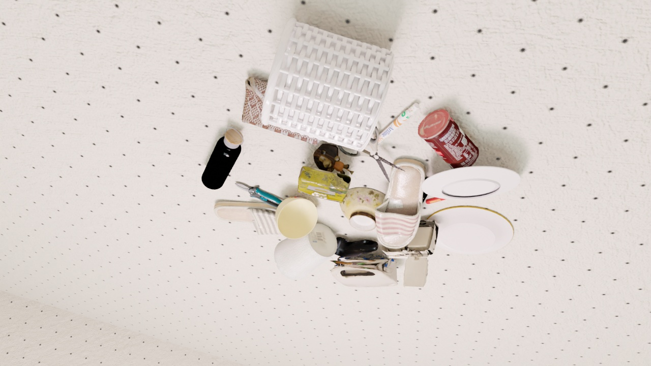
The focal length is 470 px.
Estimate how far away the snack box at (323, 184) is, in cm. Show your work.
Edges: (298, 178), (348, 190)
Physical span ≈ 12.3 cm
Span in pixels = √((348 − 298)² + (190 − 178)²) = 51 px
Depth = focal length × physical span ÷ span in pixels = 470 × 12.3 ÷ 51 = 113.4 cm
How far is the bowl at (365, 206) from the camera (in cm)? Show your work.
Edges: (368, 187), (354, 228)
Physical span ≈ 11.3 cm
Span in pixels = √((368 − 354)² + (228 − 187)²) = 43 px
Depth = focal length × physical span ÷ span in pixels = 470 × 11.3 ÷ 43 = 123.5 cm
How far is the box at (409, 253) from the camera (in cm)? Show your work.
Edges: (420, 220), (420, 287)
Physical span ≈ 17.8 cm
Span in pixels = 287 − 220 = 67 px
Depth = focal length × physical span ÷ span in pixels = 470 × 17.8 ÷ 67 = 124.9 cm
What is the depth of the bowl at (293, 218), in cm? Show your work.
Edges: (275, 218), (317, 218)
Physical span ≈ 11.6 cm
Span in pixels = 317 − 275 = 42 px
Depth = focal length × physical span ÷ span in pixels = 470 × 11.6 ÷ 42 = 129.8 cm
